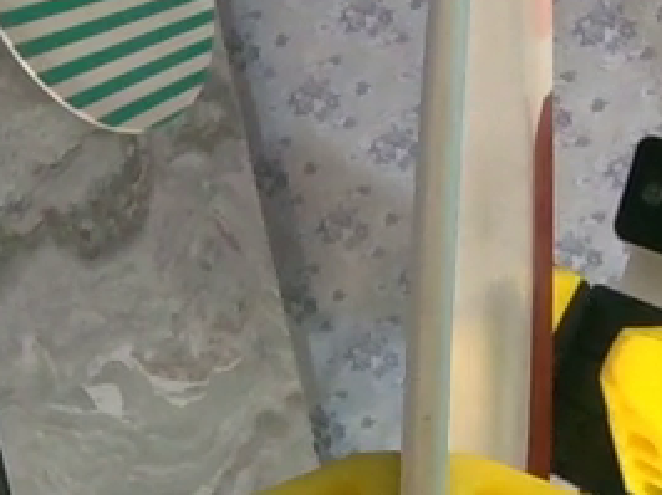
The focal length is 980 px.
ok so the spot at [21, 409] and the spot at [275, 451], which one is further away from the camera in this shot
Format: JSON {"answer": "spot at [275, 451]"}
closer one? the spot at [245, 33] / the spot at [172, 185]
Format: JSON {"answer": "spot at [172, 185]"}
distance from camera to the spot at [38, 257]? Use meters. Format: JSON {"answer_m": 0.574}
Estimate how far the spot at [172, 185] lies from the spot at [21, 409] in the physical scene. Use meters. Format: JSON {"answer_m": 0.209}
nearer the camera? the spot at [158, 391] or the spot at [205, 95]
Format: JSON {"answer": "spot at [158, 391]"}
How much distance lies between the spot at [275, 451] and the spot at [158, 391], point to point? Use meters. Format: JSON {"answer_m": 0.150}
